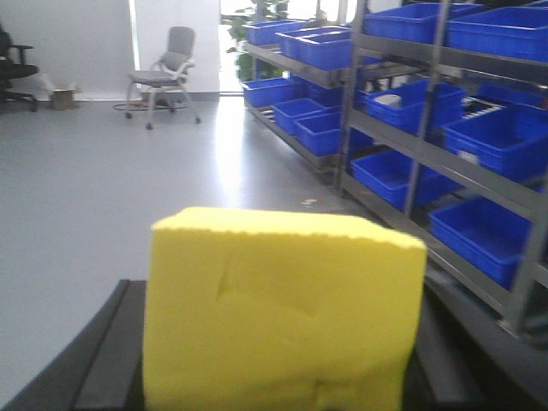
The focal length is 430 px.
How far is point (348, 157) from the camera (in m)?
2.552
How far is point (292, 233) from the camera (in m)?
0.076
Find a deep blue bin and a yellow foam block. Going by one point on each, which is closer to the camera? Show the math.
Deep blue bin: pixel (512, 32), depth ≈ 143.1 cm
Yellow foam block: pixel (280, 312), depth ≈ 8.2 cm
Depths: 8.2 < 143.1
Closer: yellow foam block
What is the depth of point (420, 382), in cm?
8.0
